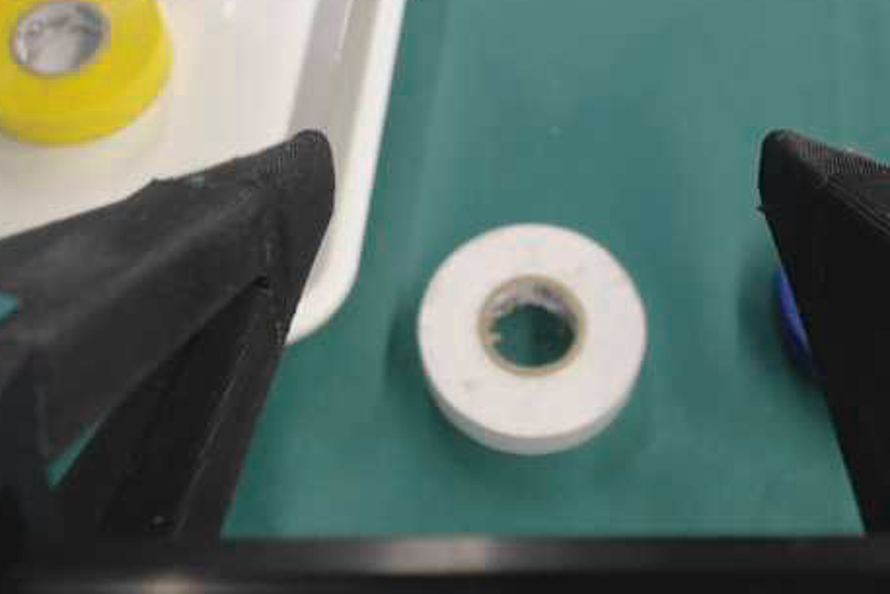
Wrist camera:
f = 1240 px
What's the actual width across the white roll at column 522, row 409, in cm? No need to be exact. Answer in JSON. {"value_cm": 8}
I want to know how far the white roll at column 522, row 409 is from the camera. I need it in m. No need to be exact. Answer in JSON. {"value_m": 0.40}
